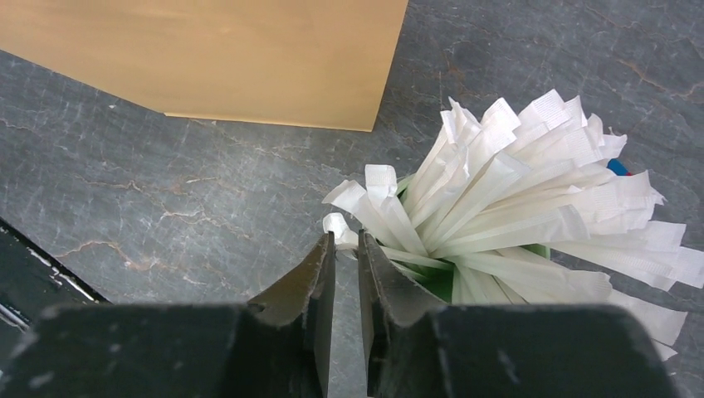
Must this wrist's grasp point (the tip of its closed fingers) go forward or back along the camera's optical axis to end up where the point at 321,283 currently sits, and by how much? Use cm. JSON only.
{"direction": "back", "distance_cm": 5.6}

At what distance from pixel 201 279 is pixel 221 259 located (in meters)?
0.029

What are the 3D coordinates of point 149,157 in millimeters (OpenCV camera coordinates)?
(-206, -44, 365)

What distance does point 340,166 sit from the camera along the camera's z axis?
0.365 meters

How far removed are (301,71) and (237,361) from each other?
0.165 metres

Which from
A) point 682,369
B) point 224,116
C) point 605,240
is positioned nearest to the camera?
point 605,240

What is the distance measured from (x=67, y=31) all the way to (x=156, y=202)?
0.804 ft

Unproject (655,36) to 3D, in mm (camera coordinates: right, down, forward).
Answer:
(310, -166, 362)

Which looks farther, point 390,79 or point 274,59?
point 390,79

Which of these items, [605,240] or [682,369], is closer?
[605,240]

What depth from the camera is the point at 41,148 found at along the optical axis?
36.5 centimetres

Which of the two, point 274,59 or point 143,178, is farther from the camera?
point 143,178

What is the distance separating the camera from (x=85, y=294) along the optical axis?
367 millimetres

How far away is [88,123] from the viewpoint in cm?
36.4

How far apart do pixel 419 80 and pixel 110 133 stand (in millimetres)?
320

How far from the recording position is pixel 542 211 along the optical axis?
0.503 feet

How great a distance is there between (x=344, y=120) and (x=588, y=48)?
26.6cm

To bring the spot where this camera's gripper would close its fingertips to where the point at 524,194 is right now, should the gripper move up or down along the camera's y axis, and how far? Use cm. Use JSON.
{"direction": "up", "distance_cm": 1.9}

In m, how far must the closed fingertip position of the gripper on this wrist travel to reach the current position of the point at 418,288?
0.064

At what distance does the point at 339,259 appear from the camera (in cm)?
36.6

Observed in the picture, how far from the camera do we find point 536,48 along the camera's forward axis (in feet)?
1.188

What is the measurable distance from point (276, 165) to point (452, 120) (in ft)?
0.825

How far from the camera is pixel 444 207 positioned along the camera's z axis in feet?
0.560

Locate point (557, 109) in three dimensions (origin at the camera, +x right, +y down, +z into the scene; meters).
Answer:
(0.084, -0.037, 0.145)

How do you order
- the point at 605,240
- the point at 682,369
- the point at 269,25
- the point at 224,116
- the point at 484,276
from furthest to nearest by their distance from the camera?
the point at 682,369
the point at 224,116
the point at 484,276
the point at 605,240
the point at 269,25

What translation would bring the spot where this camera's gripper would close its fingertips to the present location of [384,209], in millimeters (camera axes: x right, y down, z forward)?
(17, -13, 15)

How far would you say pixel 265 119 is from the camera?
34.4 cm
